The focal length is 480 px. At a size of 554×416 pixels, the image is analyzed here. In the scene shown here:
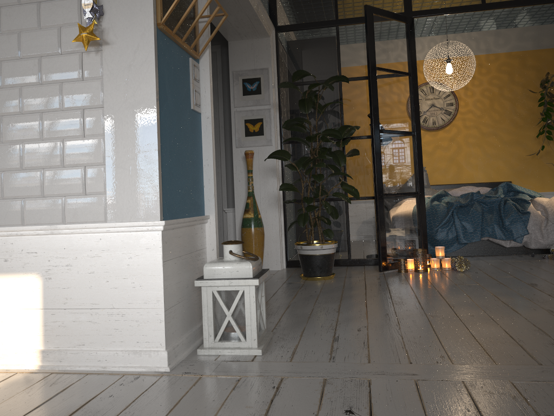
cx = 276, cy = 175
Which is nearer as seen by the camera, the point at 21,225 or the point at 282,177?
the point at 21,225

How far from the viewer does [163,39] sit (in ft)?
6.79

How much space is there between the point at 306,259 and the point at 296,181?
664mm

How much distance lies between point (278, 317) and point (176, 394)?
107 cm

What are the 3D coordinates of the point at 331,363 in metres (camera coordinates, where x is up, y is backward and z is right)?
(-0.74, -1.90, 0.22)

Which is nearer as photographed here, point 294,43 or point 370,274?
point 370,274

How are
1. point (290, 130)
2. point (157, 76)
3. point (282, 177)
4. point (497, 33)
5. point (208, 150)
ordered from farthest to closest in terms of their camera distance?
point (497, 33)
point (282, 177)
point (290, 130)
point (208, 150)
point (157, 76)

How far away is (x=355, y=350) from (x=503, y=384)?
61 centimetres

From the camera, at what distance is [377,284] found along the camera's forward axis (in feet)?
11.6

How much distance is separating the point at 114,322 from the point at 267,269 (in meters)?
0.73

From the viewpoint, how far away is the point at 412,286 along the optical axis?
11.2ft

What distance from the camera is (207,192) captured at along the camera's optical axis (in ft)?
8.19

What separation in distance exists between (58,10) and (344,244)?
3268mm

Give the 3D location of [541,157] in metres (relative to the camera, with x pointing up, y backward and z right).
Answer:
(0.24, -6.76, 3.74)

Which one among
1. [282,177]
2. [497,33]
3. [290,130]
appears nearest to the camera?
[290,130]

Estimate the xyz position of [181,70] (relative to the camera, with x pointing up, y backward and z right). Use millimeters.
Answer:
(496, -2272, -453)

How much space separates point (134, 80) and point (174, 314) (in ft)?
3.26

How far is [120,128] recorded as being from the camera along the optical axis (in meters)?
1.97

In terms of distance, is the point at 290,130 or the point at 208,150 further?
the point at 290,130

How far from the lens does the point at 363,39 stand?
4617mm

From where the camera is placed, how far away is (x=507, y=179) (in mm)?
6825

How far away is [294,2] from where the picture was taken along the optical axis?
4747mm

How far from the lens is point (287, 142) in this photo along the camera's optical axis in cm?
469
